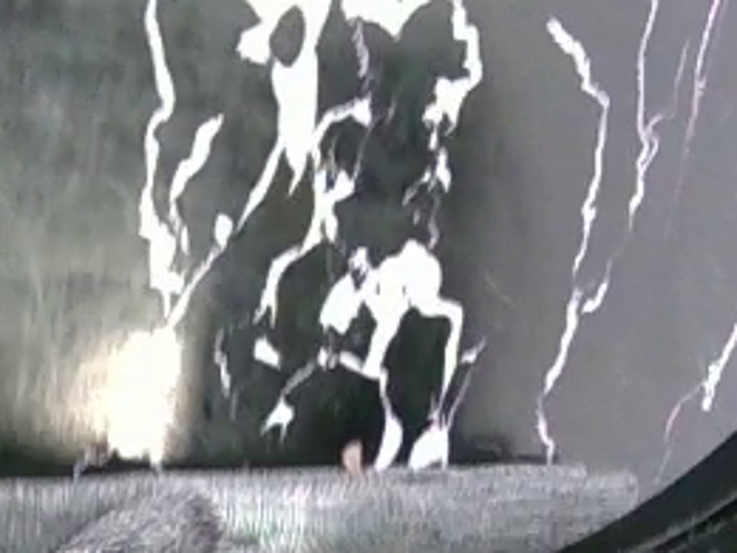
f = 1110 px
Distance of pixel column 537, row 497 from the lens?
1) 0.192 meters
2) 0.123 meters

1

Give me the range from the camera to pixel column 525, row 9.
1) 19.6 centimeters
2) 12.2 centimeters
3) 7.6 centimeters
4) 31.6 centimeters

1

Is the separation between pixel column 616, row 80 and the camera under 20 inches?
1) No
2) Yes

2

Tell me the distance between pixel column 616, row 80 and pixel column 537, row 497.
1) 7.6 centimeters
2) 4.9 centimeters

1

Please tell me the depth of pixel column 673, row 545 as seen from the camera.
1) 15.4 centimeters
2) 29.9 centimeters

1

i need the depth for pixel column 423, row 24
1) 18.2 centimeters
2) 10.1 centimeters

1

